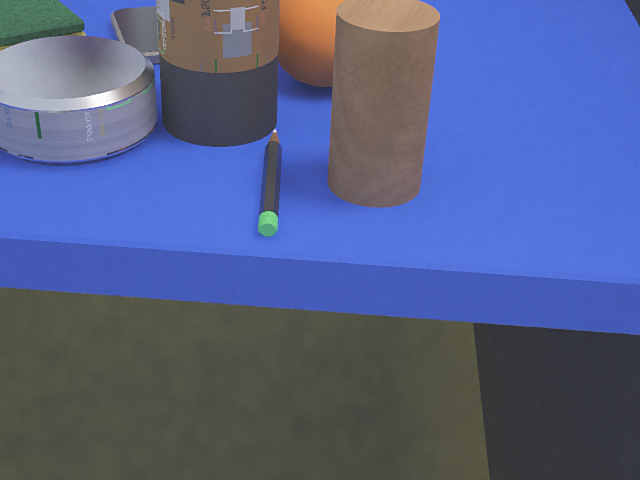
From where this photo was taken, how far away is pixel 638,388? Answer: 80.5 centimeters
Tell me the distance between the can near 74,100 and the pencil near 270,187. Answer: 9.9 centimeters
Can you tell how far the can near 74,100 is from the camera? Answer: 43.7 centimeters
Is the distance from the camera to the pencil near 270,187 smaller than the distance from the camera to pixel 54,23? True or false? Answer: true
